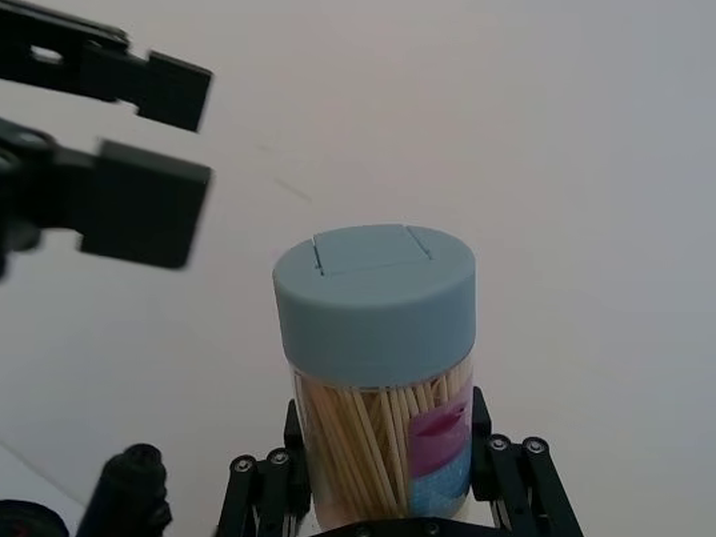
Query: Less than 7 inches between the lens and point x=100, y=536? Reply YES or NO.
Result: NO
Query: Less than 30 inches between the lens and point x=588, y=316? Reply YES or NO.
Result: YES
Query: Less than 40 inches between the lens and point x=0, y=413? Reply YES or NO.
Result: YES
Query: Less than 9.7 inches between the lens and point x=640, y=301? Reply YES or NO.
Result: NO
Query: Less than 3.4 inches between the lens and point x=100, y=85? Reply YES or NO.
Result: NO
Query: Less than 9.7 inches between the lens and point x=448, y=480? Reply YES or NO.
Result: YES
